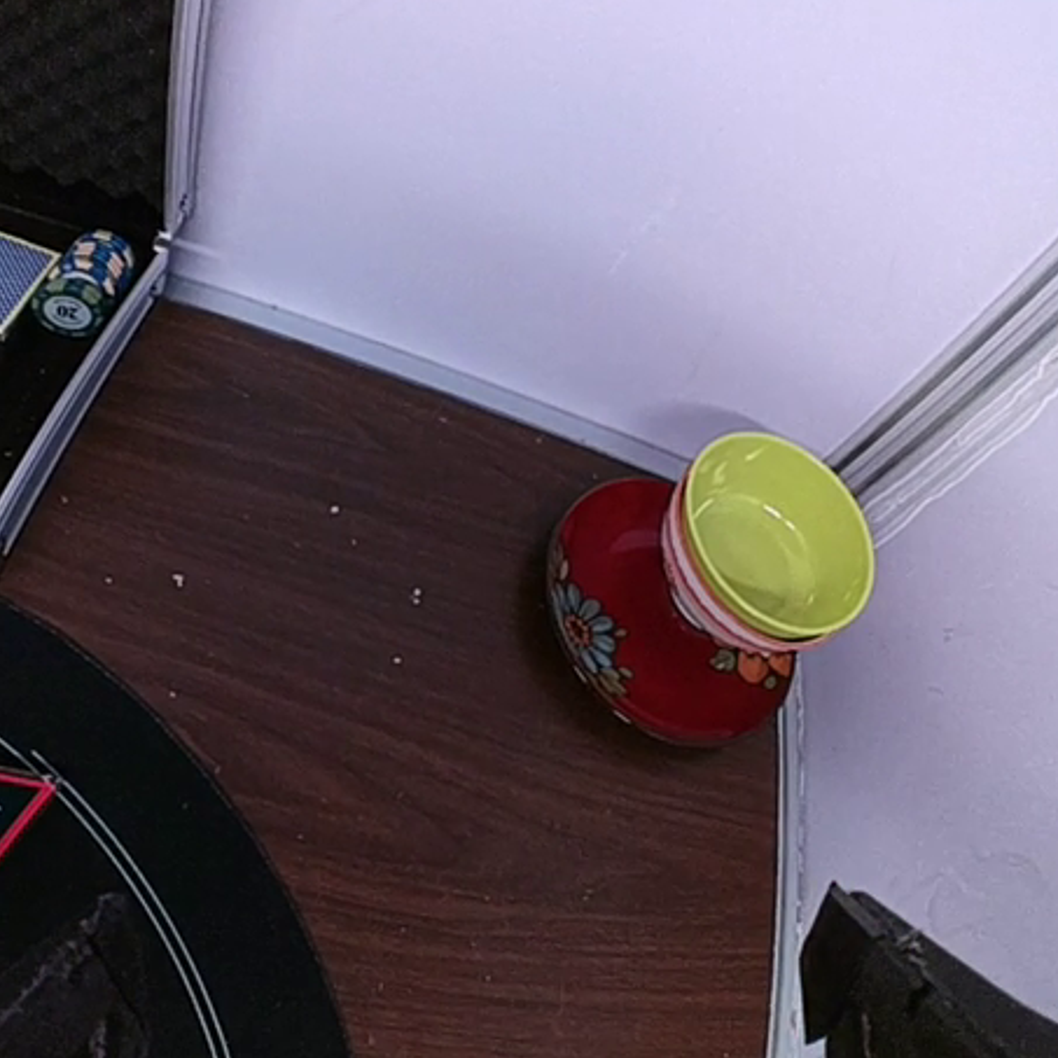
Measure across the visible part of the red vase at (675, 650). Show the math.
Actual size ~ 14.8 cm
Opposite edges: (572, 507), (737, 736)
Apparent size = sqrt((737 - 572)**2 + (736 - 507)**2) = 282 px
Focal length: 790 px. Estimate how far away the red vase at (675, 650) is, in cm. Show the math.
Distance from the camera = focal length * actual size / apparent size = 790 * 14.8 / 282 = 41.5 cm
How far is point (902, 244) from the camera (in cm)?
35.3
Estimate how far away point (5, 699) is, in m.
0.28
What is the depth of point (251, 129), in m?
0.36
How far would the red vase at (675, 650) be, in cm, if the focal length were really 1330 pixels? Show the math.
Distance from the camera = focal length * actual size / apparent size = 1330 * 14.8 / 282 = 69.8 cm
